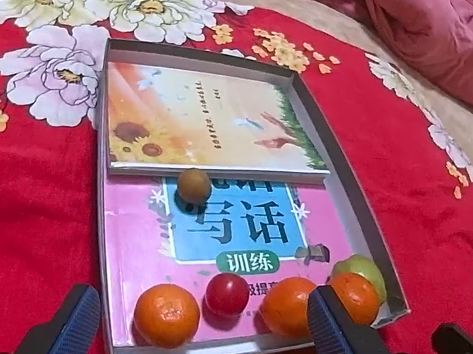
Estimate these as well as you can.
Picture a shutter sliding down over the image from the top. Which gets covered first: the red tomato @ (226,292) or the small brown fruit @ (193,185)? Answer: the small brown fruit
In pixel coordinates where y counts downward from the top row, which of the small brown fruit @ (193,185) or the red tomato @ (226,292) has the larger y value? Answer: the red tomato
